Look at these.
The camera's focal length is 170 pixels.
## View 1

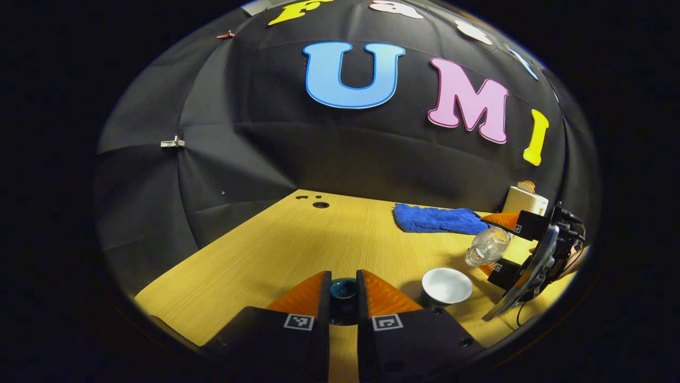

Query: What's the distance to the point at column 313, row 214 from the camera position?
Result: approx. 48.7 centimetres
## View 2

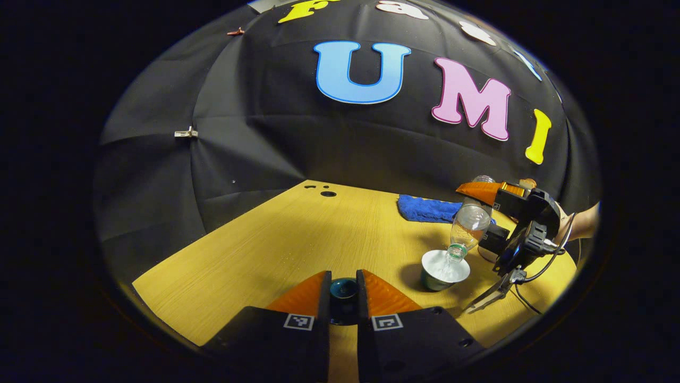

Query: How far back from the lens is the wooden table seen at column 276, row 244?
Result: approx. 28.1 centimetres
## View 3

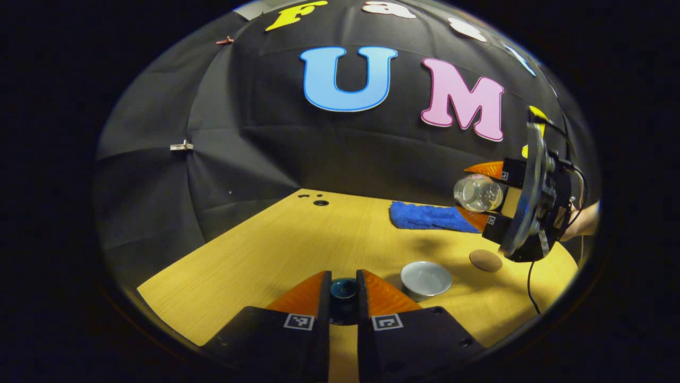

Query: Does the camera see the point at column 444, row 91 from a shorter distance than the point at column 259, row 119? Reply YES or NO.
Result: YES
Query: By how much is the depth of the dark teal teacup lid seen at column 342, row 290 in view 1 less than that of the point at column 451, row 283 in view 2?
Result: 4.3 centimetres
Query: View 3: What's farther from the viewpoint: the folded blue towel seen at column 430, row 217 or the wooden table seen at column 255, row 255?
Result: the folded blue towel
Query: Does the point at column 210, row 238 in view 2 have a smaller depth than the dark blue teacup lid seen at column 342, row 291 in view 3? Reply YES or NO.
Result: NO
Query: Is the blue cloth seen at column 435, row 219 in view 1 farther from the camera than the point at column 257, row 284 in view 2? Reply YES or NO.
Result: YES
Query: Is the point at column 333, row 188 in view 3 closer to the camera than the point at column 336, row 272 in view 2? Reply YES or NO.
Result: NO
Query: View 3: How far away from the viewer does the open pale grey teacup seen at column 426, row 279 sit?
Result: approx. 19.5 centimetres
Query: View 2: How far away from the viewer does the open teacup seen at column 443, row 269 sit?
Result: approx. 18.2 centimetres
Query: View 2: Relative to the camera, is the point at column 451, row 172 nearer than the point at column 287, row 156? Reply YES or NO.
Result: YES
